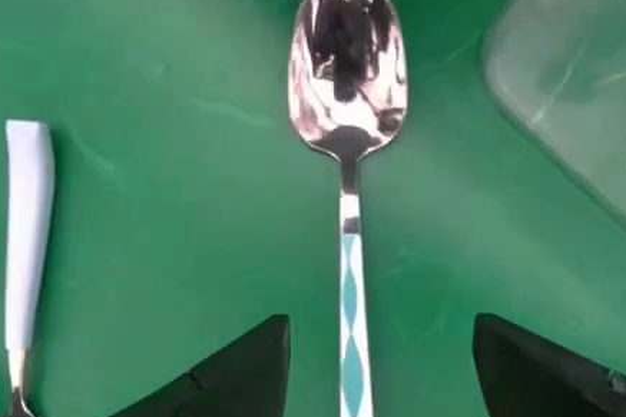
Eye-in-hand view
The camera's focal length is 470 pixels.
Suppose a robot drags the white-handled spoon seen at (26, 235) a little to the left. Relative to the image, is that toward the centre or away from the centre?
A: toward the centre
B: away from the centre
B
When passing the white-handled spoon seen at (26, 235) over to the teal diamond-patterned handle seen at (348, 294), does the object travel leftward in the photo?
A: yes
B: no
B
